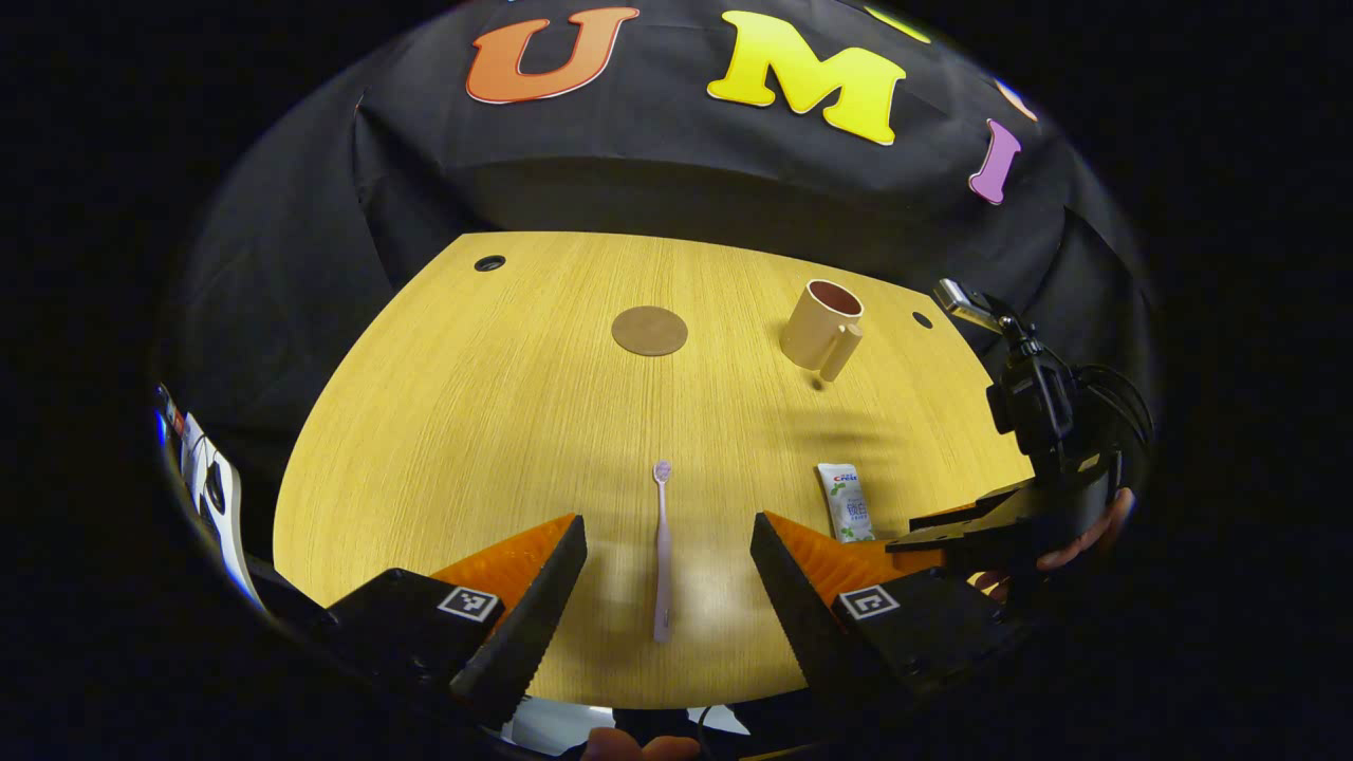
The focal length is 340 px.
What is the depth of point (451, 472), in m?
0.24
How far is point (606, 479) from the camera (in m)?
0.27
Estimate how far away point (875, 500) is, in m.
0.28
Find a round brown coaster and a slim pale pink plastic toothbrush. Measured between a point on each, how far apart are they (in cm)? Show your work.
Round brown coaster: at (649, 330), depth ≈ 39.9 cm
Slim pale pink plastic toothbrush: at (663, 550), depth ≈ 23.1 cm
Difference in the image plane ≈ 22.0 cm
Depth difference = 39.9 - 23.1 = 16.8 cm
Total distance = √(difference in the image plane² + depth difference²) = √(22.0² + 16.8²) = 27.7 cm
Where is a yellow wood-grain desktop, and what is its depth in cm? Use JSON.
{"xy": [477, 423], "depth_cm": 28.1}
